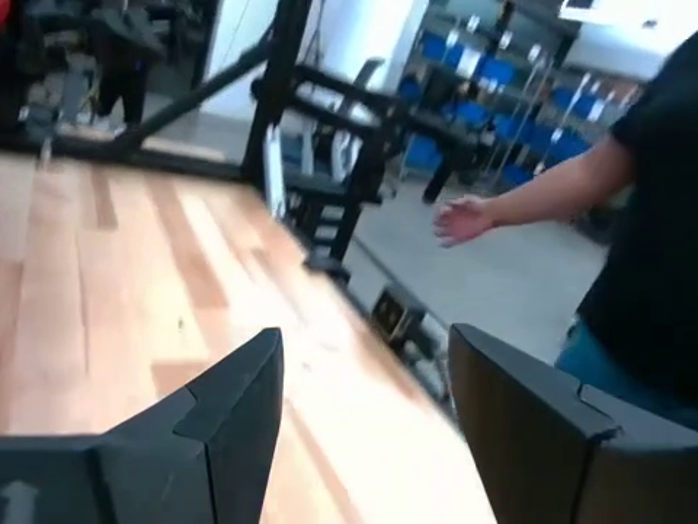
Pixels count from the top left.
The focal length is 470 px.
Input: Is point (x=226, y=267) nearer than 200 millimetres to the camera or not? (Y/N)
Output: N.
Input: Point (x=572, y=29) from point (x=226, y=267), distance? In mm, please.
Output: Approx. 5984 millimetres.
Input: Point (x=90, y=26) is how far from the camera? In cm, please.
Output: Approx. 48.3 centimetres.
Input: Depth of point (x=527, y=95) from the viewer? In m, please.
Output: Approx. 5.354 metres.
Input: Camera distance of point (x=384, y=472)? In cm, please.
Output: Approx. 34.3 centimetres.
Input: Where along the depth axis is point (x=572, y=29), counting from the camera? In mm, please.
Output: Approx. 5279 millimetres.
